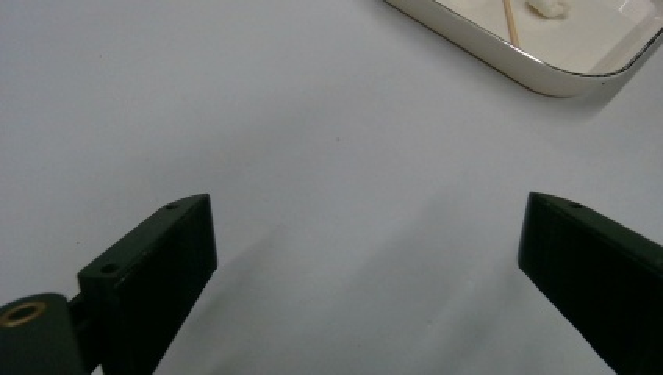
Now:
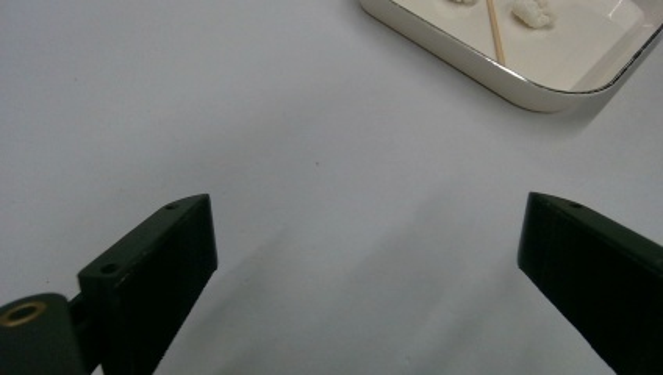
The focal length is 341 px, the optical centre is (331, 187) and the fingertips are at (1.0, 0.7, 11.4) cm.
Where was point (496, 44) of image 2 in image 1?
[511, 33]
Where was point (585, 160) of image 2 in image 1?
[600, 142]
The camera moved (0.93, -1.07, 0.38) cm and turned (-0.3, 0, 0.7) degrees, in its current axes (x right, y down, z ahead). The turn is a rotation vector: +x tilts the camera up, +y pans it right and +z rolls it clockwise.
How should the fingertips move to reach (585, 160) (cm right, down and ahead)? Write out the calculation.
Same point in image 1: (600, 142)
Lens distortion: small
Without the rotation = (600, 142) rotated by (0.3, 0, -0.7) degrees = (600, 137)
Parallax in y = 137 − 160 = -23 px
Pixels from centre = 137 − 187 = -50 px
Depth = (focal length × move down − pixels from centre × move ahead) / parallax = (341 × (-1.07) − (-50) × 0.38) / (-23) = (-364.87 − (-19)) / (-23) = -345.87 / (-23) = 15.0 cm
Right of the camera = (x − centre x) × depth / focal length = (585 − 331) × 15.0 / 341 = 11.2 cm
Down from the camera = (y − centre y) × depth / focal length = (160 − 187) × 15.0 / 341 = -1.2 cm
Offset = (right, down, depth) − fingertips = (11.2, -1.2, 15.0) − (1.0, 0.7, 11.4) = (10.2, -1.9, 3.6) cm
Between the fingers? no
